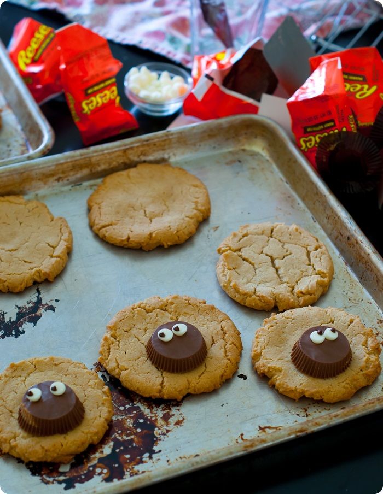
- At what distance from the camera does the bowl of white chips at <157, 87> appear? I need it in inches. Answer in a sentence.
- From the viewpoint of this photo, the bowl of white chips at <157, 87> is 34.8 inches away.
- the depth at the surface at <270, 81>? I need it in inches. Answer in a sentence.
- Measured from the camera, the surface at <270, 81> is 33.1 inches away.
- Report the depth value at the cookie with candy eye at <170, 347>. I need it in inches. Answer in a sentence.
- In camera coordinates, the cookie with candy eye at <170, 347> has a depth of 26.2 inches.
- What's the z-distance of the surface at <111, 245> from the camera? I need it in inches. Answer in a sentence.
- Measured from the camera, the surface at <111, 245> is 29.7 inches away.
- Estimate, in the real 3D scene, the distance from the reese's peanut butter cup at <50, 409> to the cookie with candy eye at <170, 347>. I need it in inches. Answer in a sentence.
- The real-world distance between the reese's peanut butter cup at <50, 409> and the cookie with candy eye at <170, 347> is approximately 3.9 inches.
